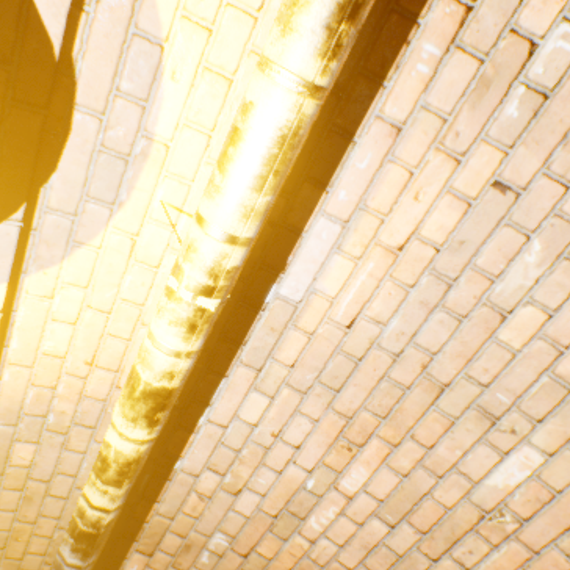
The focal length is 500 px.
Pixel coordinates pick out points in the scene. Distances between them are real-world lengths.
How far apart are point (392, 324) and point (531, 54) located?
2.70 feet

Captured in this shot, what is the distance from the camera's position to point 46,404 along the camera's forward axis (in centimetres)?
184

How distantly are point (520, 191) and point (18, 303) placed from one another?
154cm

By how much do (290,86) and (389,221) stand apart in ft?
2.21

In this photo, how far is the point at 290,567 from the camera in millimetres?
2137

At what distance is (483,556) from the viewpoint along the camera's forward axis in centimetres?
175

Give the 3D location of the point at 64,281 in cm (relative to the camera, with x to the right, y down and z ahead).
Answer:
(-70, -1, 157)

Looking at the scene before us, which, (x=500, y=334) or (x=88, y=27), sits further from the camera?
(x=500, y=334)

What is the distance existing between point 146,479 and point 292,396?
795mm

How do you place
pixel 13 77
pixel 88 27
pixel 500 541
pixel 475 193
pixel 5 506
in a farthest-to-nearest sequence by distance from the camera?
1. pixel 5 506
2. pixel 500 541
3. pixel 475 193
4. pixel 88 27
5. pixel 13 77

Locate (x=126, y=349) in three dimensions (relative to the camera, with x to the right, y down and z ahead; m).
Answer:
(-0.57, 0.23, 1.75)

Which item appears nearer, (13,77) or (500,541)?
(13,77)

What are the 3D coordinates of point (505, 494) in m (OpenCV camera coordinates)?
(0.73, 0.70, 1.67)

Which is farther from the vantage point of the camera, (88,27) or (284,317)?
(284,317)

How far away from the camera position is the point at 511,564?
67.1 inches

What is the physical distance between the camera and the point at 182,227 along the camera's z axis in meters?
1.53

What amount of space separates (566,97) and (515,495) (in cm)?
122

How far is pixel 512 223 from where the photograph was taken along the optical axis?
1.43 meters

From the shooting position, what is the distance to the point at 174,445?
1.98 metres

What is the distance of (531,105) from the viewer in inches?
52.0

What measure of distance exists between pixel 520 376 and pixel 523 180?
594mm

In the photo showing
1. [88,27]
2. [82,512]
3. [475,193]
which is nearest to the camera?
[88,27]

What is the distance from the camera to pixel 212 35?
128cm
